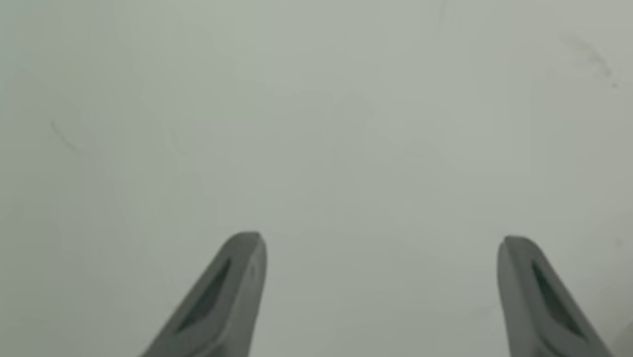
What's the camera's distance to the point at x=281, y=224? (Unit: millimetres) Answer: Approx. 514 millimetres.
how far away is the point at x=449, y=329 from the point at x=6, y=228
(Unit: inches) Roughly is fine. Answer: Approx. 16 inches.
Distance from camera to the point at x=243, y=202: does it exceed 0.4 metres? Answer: Yes.
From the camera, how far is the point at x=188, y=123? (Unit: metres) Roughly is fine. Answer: Approx. 0.49 metres.
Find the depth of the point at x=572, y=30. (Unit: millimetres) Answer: Approx. 400 millimetres.
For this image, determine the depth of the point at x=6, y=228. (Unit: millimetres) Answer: Approx. 578 millimetres.
